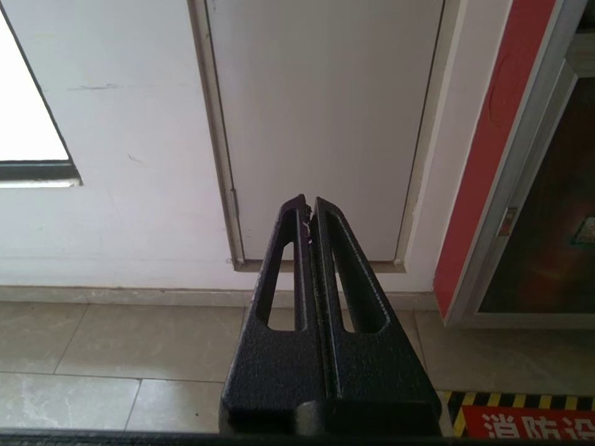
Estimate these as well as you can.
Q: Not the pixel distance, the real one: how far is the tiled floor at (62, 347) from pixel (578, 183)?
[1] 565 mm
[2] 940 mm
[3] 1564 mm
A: [3]
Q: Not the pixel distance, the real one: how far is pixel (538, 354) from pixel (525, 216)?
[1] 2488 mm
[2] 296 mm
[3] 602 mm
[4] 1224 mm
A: [3]
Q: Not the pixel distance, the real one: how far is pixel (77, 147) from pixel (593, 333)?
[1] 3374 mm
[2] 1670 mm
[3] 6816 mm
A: [2]
